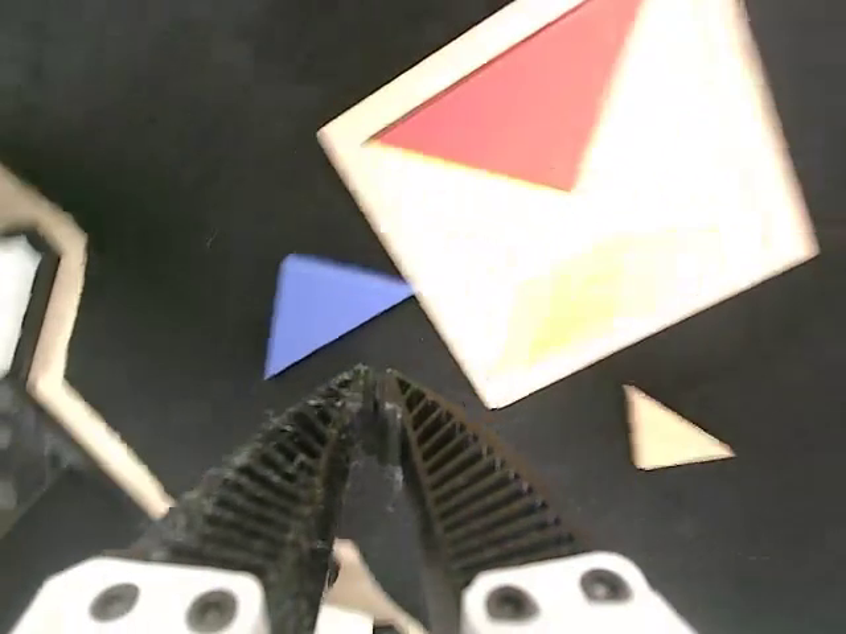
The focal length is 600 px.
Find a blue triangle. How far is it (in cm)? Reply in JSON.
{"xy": [319, 304], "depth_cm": 22.0}
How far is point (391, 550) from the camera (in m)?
0.260
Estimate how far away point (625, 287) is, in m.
0.214
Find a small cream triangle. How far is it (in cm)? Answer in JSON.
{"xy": [670, 432], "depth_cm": 24.0}
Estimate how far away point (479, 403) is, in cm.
23.5
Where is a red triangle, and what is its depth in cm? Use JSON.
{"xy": [530, 98], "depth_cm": 18.9}
